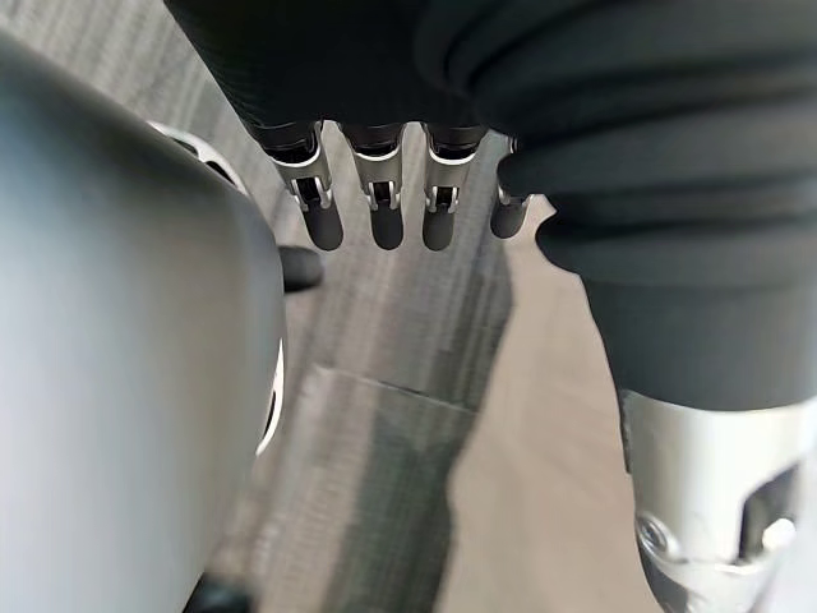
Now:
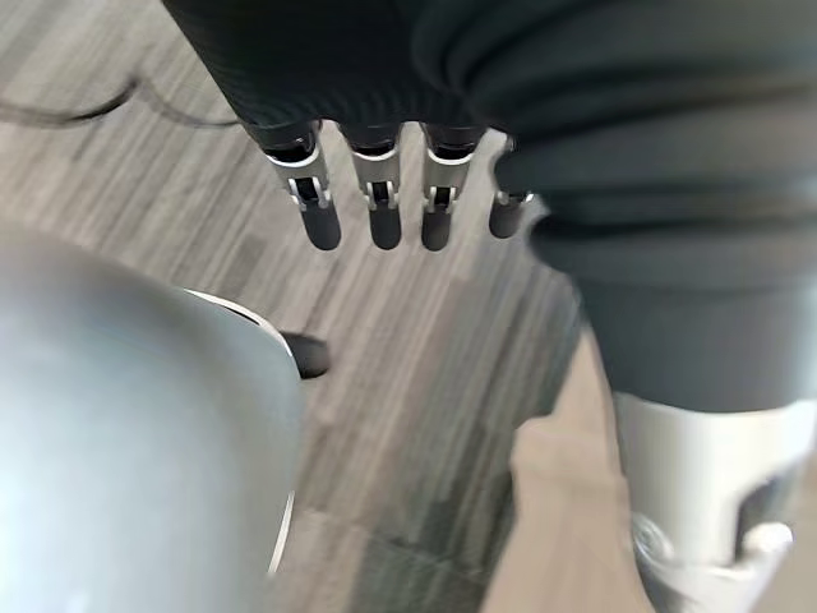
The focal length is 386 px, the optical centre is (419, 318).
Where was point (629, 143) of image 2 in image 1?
on the gripper
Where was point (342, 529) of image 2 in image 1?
[352, 382]
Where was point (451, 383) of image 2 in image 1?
hidden
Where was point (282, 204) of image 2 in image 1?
hidden
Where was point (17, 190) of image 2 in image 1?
out of view
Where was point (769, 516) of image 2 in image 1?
on the gripper
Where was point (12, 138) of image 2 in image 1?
out of view
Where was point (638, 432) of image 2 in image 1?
on the gripper
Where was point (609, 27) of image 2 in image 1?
on the gripper
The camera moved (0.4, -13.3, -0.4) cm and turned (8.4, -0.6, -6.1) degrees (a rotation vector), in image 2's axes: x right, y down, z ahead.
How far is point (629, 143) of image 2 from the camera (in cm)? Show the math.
Same point in image 1: it moves with the camera, so can't triangulate
Depth by eye ~ 5.0 cm
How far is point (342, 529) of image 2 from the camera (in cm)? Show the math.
Same point in image 1: (352, 382)
Lens distortion: small
Corrected for the turn = (352, 382) rotated by (-8.4, 0.6, 6.1) degrees = (344, 434)
Disparity in y = 434 - 529 = -95 px
Pixels from centre = 434 - 318 = 116 px
Depth = (focal length * move down - pixels from centre * move ahead) / disparity = (386 * (-13.3) - 116 * (-0.4)) / (-95) = (-5133.8 - (-46.4)) / (-95) = -5087.4 / (-95) = 53.6 cm
